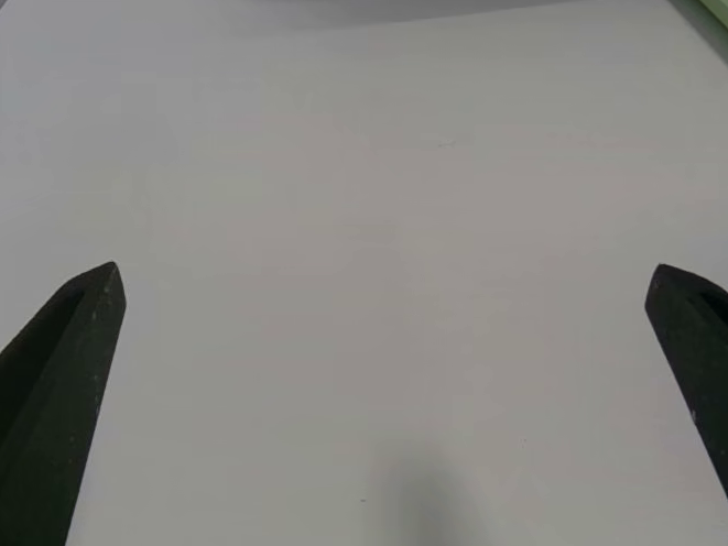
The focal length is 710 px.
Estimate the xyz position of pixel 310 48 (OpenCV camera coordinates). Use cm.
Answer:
(-3.0, -12.3, 39.6)

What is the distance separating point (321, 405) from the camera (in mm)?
217

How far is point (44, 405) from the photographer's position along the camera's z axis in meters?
0.08

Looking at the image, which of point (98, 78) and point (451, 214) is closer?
point (451, 214)

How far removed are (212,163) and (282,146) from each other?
0.03 metres

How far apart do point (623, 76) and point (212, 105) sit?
0.656ft

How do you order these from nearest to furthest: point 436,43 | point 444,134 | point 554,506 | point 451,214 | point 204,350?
point 554,506
point 204,350
point 451,214
point 444,134
point 436,43

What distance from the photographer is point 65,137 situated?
350 millimetres

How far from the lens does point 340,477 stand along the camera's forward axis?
0.20m

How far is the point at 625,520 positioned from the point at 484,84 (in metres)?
0.23

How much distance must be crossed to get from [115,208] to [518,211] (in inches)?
6.62

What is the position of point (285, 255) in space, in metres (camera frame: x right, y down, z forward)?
(-0.030, -0.006, 0.270)

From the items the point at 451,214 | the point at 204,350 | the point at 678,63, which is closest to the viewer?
the point at 204,350

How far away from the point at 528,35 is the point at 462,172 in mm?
127

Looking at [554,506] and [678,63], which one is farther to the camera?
[678,63]

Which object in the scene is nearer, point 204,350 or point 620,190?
point 204,350

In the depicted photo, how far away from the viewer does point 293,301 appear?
0.25 meters

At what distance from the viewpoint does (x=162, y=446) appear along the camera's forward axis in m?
0.21

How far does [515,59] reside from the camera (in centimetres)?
36.5

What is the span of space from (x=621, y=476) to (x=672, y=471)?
1.4cm

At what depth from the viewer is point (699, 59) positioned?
349 millimetres

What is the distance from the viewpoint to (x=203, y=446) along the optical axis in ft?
0.69

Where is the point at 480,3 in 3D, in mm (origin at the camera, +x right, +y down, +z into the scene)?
(67, -155, 419)
